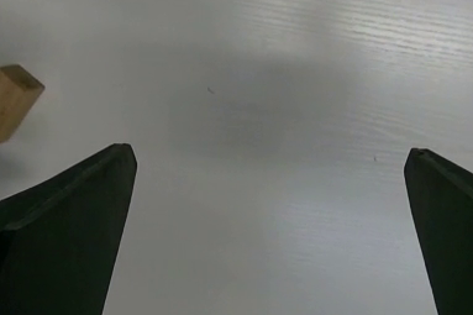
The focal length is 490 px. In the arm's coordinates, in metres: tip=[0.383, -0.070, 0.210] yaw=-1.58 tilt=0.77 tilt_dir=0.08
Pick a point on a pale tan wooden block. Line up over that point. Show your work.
Pale tan wooden block: pixel (4, 99)
Going straight down, the gripper lands at: (294, 89)
Offset right in the image ≈ -0.216 m
Offset up in the image ≈ -0.006 m
Image right, in the arm's axes = (cos(yaw), sin(yaw)) = (cos(-1.58), sin(-1.58)) = (-0.009, -1.000)
Image up, in the arm's axes = (-sin(yaw), cos(yaw)) = (1.000, -0.009)
Move = offset right * image right + offset up * image up = -0.216 * (-0.009, -1.000) + (-0.006) * (1.000, -0.009) = (-0.004, 0.216) m
Goal = tip + move = (0.383, -0.070) + (-0.004, 0.216) = (0.379, 0.146) m
Length of the move = sqrt((-0.004)^2 + 0.216^2) = 0.216 m
Lined up before moving (within 0.02 m)? 0.216 >= 0.02, so no
